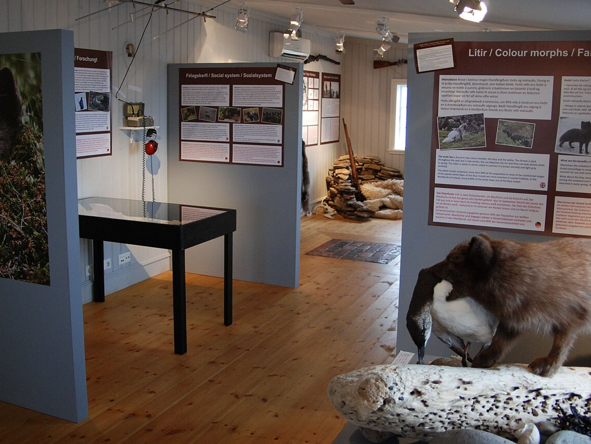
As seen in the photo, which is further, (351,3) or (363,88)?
(363,88)

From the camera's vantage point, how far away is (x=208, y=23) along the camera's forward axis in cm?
654

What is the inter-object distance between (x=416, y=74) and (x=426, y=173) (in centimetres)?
48

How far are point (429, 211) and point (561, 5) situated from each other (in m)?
2.59

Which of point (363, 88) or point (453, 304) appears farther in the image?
point (363, 88)

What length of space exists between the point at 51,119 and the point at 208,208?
197cm

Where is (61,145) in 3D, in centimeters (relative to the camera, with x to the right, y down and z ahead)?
(-110, -36, 289)

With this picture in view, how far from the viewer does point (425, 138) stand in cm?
302

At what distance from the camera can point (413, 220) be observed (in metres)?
3.10

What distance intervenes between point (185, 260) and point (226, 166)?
0.95 m

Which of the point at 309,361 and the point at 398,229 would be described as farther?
the point at 398,229

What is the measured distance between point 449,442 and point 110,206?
3.60m

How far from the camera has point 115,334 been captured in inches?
175

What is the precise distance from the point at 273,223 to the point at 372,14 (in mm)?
2610

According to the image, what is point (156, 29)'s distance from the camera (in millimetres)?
5640

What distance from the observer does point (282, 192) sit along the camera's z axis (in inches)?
220

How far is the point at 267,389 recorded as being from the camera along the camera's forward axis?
3679 millimetres

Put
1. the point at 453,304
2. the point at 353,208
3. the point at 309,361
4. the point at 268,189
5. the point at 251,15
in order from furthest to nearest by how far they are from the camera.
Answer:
1. the point at 353,208
2. the point at 251,15
3. the point at 268,189
4. the point at 309,361
5. the point at 453,304

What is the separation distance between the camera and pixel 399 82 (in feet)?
34.3

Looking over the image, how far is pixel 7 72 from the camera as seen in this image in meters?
2.98

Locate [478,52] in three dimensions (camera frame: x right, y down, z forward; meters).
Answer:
(0.84, -0.78, 2.87)

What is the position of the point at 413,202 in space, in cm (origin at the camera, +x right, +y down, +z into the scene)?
(58, -10, 309)

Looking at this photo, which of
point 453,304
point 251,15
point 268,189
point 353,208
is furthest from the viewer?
point 353,208
